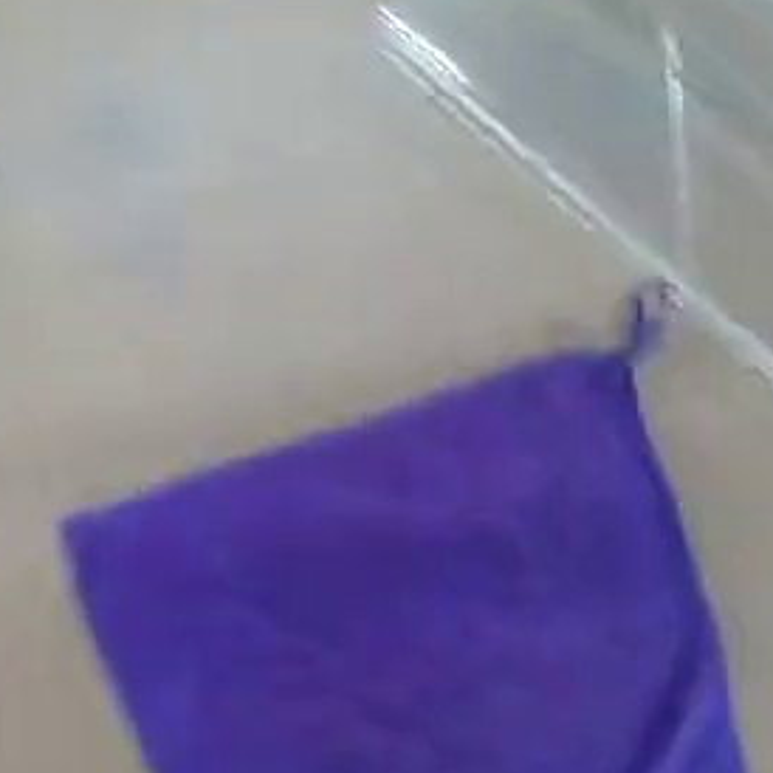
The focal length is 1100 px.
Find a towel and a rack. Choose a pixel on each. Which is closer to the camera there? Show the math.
Towel: pixel (416, 641), depth ≈ 54.3 cm
Rack: pixel (768, 94), depth ≈ 48.2 cm
Comparison: 48.2 < 54.3
Answer: rack
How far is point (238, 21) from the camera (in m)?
0.487
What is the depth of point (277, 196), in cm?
50.3
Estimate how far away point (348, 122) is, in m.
0.494
